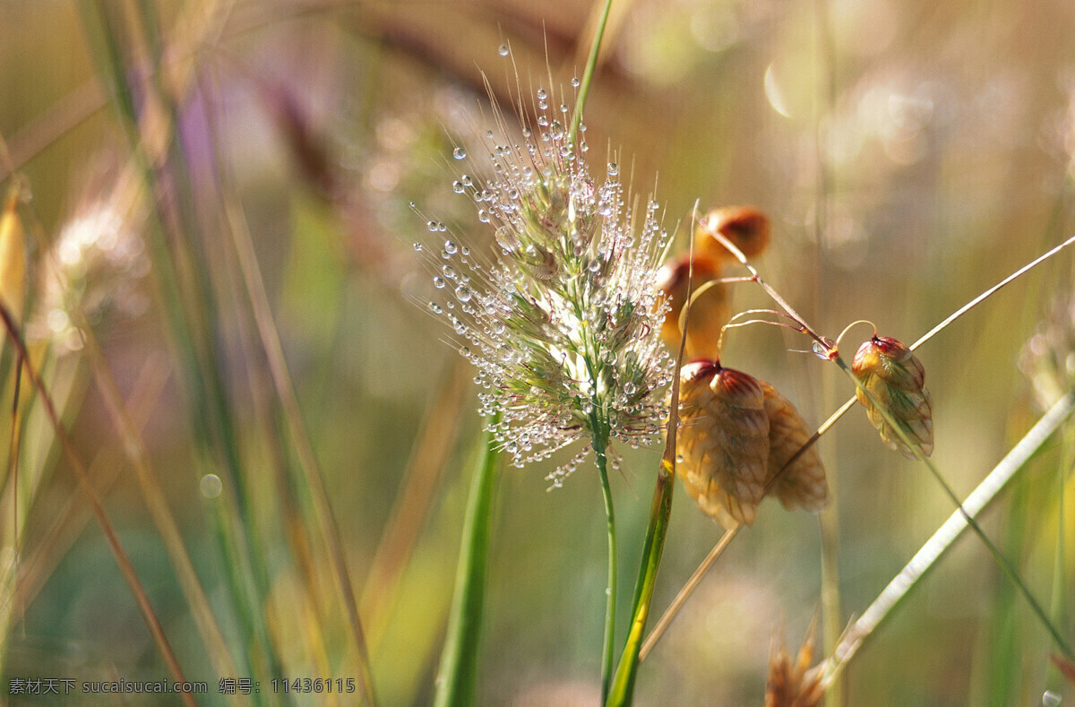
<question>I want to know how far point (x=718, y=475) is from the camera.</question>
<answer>8 centimeters</answer>
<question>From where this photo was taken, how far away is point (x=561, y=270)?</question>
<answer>8 centimeters</answer>
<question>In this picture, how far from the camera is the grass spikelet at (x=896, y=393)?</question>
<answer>8 centimeters</answer>
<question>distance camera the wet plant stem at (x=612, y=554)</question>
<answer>8 centimeters</answer>
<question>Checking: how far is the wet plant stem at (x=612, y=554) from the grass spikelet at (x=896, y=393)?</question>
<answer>3 centimeters</answer>
